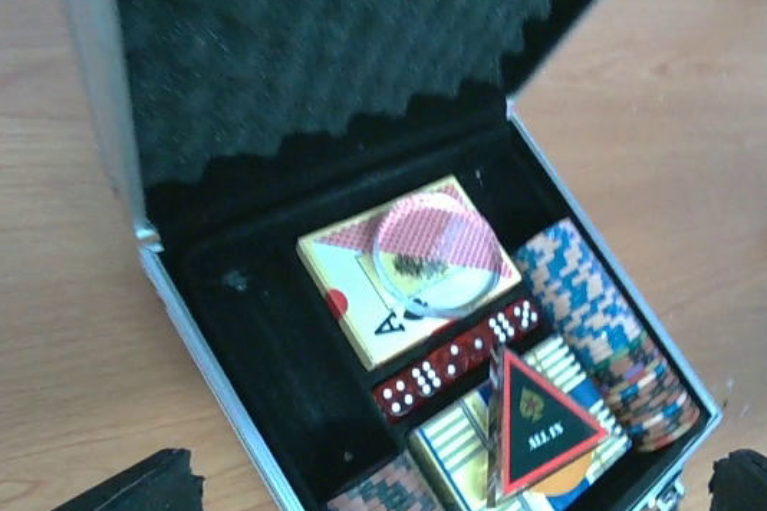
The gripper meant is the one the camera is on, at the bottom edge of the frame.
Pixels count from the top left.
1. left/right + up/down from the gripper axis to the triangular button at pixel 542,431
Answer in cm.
It's 3.7 cm to the right and 8.7 cm down.
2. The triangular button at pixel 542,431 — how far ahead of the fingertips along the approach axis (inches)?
Looks like 4.7 in.
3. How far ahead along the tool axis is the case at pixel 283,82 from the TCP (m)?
0.140 m from the fingertips.
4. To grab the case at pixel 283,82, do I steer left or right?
Easy: left.
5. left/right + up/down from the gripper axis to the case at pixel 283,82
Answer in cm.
To center the case at pixel 283,82 on the tool axis, the gripper moves 6.2 cm to the left and 5.2 cm up.
